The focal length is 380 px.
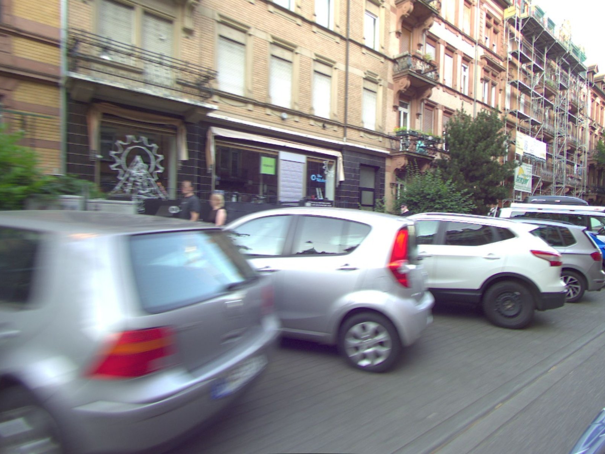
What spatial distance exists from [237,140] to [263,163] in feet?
4.41

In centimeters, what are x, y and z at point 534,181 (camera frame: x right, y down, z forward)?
(1849, -347, 2926)

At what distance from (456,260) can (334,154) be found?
10919 mm

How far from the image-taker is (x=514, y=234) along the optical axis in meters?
5.45

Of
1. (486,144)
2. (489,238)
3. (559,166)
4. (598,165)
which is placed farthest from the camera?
(598,165)

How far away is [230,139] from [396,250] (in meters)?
10.2

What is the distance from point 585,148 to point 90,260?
48026 mm

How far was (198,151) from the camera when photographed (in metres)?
12.0

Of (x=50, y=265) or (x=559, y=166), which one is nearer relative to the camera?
(x=50, y=265)

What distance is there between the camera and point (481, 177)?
55.8 ft

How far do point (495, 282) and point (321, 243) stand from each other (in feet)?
10.5

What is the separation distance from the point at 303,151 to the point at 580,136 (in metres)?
32.1

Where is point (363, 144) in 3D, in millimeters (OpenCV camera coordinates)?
(2696, -3493, 16483)

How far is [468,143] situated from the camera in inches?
701

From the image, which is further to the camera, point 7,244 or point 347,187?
point 347,187

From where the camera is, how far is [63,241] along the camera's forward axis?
6.98 ft

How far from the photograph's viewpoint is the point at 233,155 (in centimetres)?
1907

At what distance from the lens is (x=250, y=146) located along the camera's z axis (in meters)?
13.4

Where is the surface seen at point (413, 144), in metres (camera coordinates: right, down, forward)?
(5.75, -4.09, 19.16)

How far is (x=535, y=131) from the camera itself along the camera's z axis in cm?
2900

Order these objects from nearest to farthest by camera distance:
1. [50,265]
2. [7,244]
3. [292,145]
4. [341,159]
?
1. [50,265]
2. [7,244]
3. [292,145]
4. [341,159]

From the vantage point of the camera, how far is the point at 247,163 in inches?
729

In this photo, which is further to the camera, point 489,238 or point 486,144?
point 486,144
